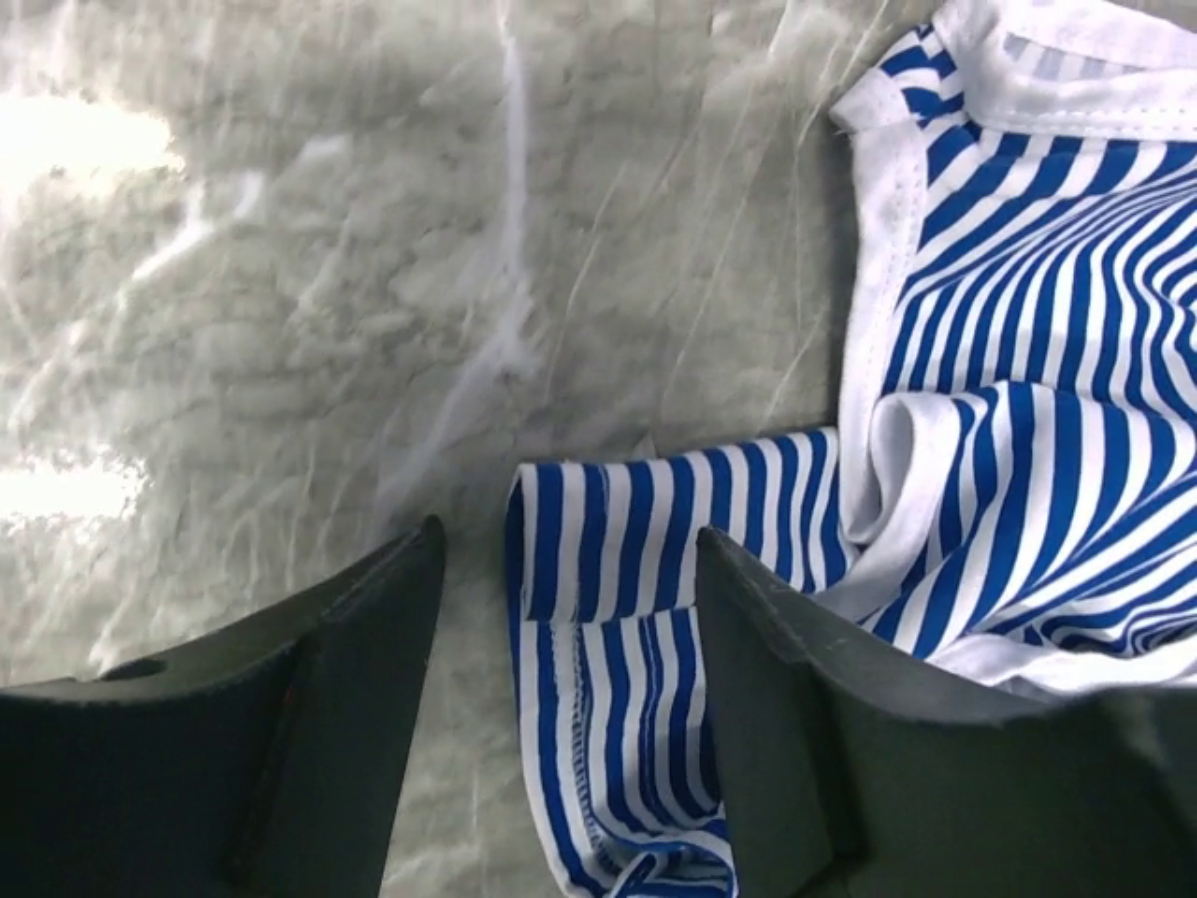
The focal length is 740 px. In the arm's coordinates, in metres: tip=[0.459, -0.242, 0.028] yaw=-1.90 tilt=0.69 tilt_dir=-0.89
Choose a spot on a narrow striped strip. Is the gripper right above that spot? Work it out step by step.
Narrow striped strip: pixel (599, 676)
Where the gripper would land: (566, 540)
Gap right in the picture ≈ 0.013 m
Gap up in the picture ≈ -0.042 m
Picture right, in the arm's axes = (cos(yaw), sin(yaw)) = (cos(-1.90), sin(-1.90)) = (-0.323, -0.946)
Picture up, in the arm's axes = (-sin(yaw), cos(yaw)) = (0.946, -0.323)
Move = gap right × picture right + gap up × picture up = 0.013 × (-0.323, -0.946) + (-0.042) × (0.946, -0.323) = (-0.044, 0.001) m
New position = tip + move = (0.459, -0.242) + (-0.044, 0.001) = (0.415, -0.241) m
Distance to move = √((-0.044)² + 0.001²) = 0.044 m
Lined up (within 0.02 m)? 0.044 ≥ 0.02, so no
